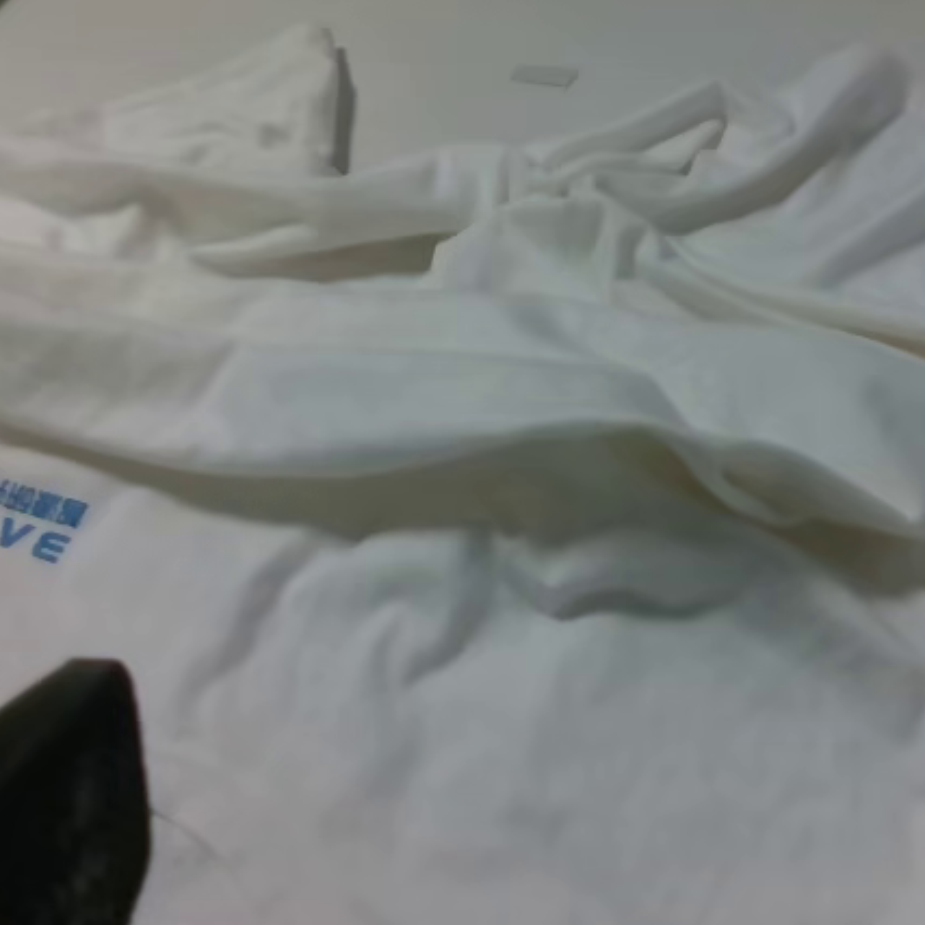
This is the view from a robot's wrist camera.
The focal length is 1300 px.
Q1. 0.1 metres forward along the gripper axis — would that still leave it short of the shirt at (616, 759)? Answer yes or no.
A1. yes

